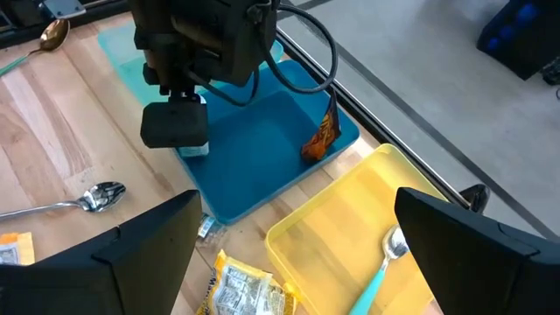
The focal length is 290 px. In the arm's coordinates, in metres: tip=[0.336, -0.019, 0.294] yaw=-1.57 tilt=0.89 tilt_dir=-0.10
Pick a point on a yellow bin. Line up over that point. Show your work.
Yellow bin: pixel (324, 241)
Spot straight below the gripper: (260, 283)
Gap right in the picture ≈ 0.094 m
Gap up in the picture ≈ 0.062 m
Picture right, in the arm's axes = (cos(yaw), sin(yaw)) = (cos(-1.57), sin(-1.57)) = (0.001, -1.000)
Picture up, in the arm's axes = (-sin(yaw), cos(yaw)) = (1.000, 0.001)
Move = gap right × picture right + gap up × picture up = 0.094 × (0.001, -1.000) + 0.062 × (1.000, 0.001) = (0.062, -0.094) m
Goal = tip + move = (0.336, -0.019) + (0.062, -0.094) = (0.398, -0.113) m
Distance to move = √(0.062² + (-0.094)²) = 0.113 m
Lined up before moving (within 0.02 m)? 0.113 ≥ 0.02, so no
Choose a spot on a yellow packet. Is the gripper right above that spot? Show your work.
Yellow packet: pixel (246, 293)
Spot straight below the gripper: (260, 283)
Gap right in the picture ≈ -0.017 m
Gap up in the picture ≈ -0.012 m
Picture right, in the arm's axes = (cos(yaw), sin(yaw)) = (cos(-1.57), sin(-1.57)) = (0.001, -1.000)
Picture up, in the arm's axes = (-sin(yaw), cos(yaw)) = (1.000, 0.001)
Move = gap right × picture right + gap up × picture up = -0.017 × (0.001, -1.000) + (-0.012) × (1.000, 0.001) = (-0.012, 0.017) m
Goal = tip + move = (0.336, -0.019) + (-0.012, 0.017) = (0.324, -0.002) m
Distance to move = √((-0.012)² + 0.017²) = 0.021 m
Lined up (within 0.02 m)? 0.021 ≥ 0.02, so no
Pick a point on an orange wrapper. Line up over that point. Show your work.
Orange wrapper: pixel (313, 149)
Spot straight below the gripper: (260, 283)
Gap right in the picture ≈ 0.074 m
Gap up in the picture ≈ 0.189 m
Picture right, in the arm's axes = (cos(yaw), sin(yaw)) = (cos(-1.57), sin(-1.57)) = (0.001, -1.000)
Picture up, in the arm's axes = (-sin(yaw), cos(yaw)) = (1.000, 0.001)
Move = gap right × picture right + gap up × picture up = 0.074 × (0.001, -1.000) + 0.189 × (1.000, 0.001) = (0.189, -0.074) m
Goal = tip + move = (0.336, -0.019) + (0.189, -0.074) = (0.525, -0.093) m
Distance to move = √(0.189² + (-0.074)²) = 0.203 m
Lined up before moving (within 0.02 m)? 0.203 ≥ 0.02, so no
